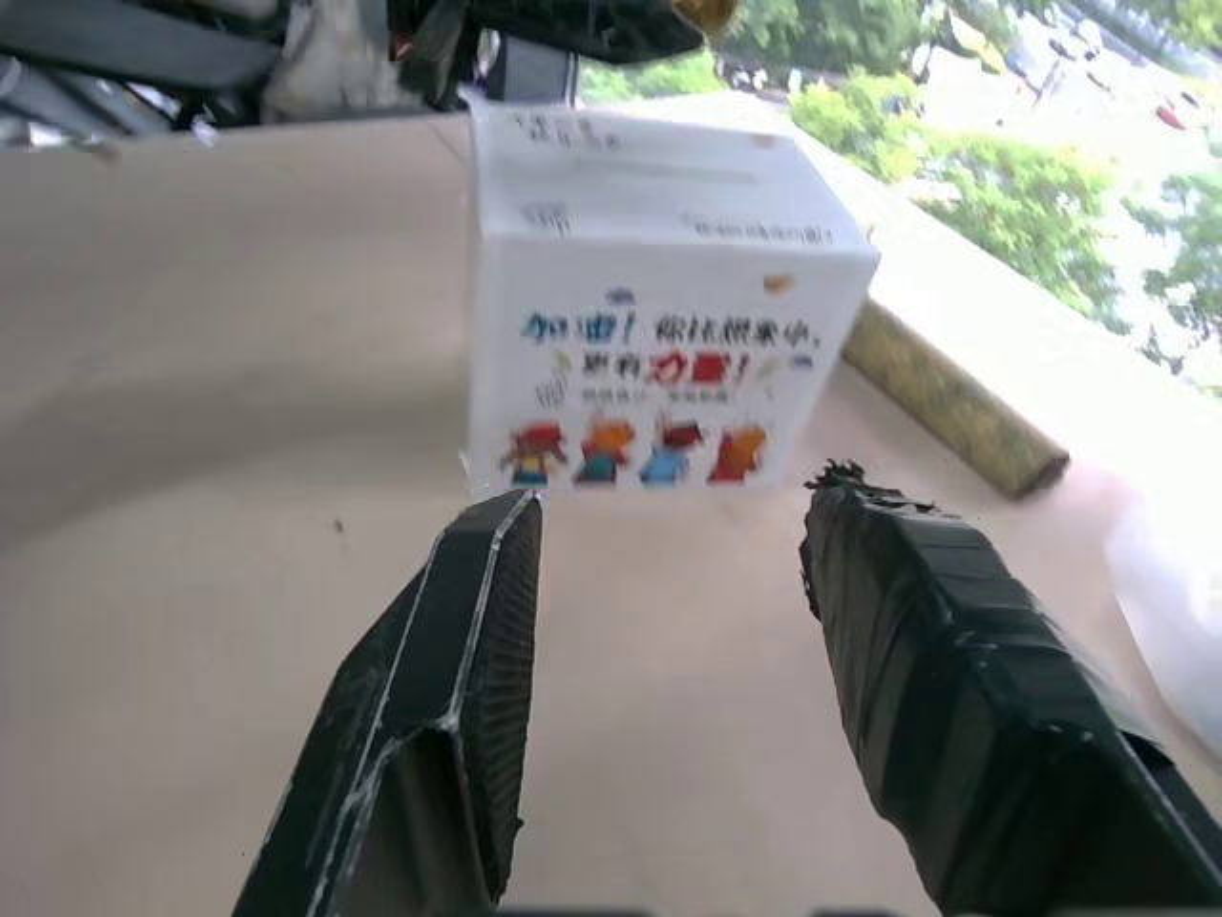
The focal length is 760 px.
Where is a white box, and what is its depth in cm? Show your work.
Location: (673, 277)
Edges: (475, 298), (858, 305)
Size in pixels = √((858 − 475)² + (305 − 298)²) = 383 px
True size ≈ 17.3 cm
Distance = focal length × true size ÷ size in pixels = 760 × 17.3 ÷ 383 = 34.3 cm
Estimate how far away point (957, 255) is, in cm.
61.1
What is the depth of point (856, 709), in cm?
8.1
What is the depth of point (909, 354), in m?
0.460
